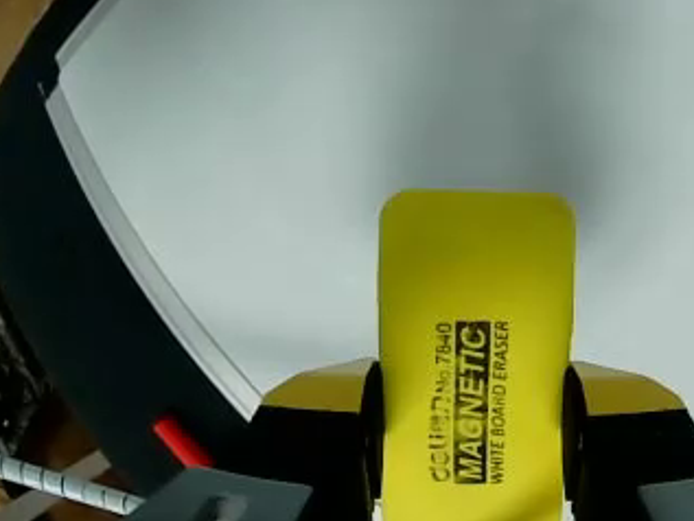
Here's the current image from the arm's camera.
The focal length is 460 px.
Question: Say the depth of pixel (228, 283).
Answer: It's roughly 22.4 centimeters from the lens.

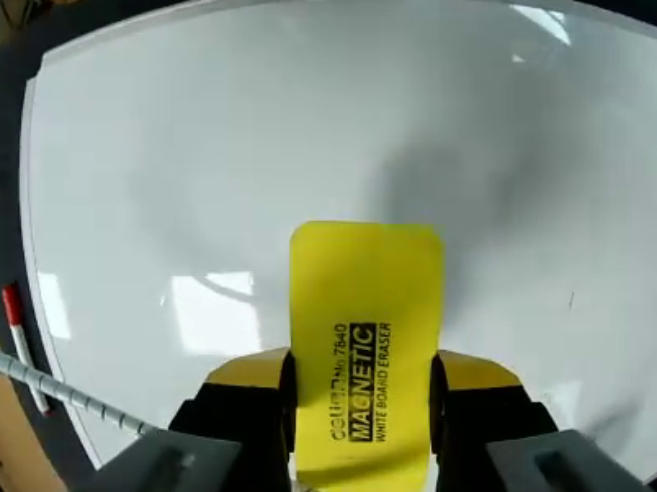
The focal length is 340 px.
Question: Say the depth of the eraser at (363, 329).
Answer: It's roughly 9.9 centimeters from the lens.

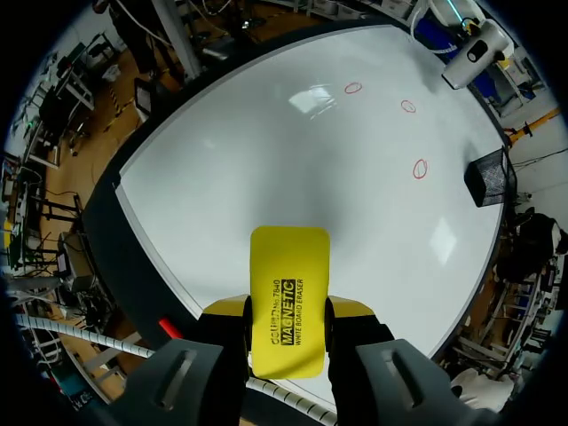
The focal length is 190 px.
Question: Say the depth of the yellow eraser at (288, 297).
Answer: It's roughly 9.5 centimeters from the lens.

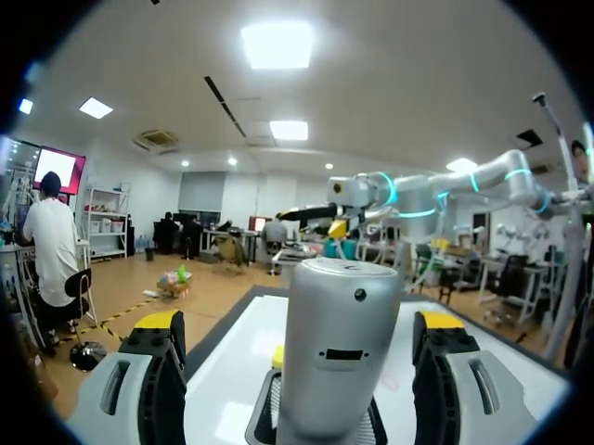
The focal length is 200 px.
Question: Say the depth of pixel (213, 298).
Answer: It's roughly 222.8 centimeters from the lens.

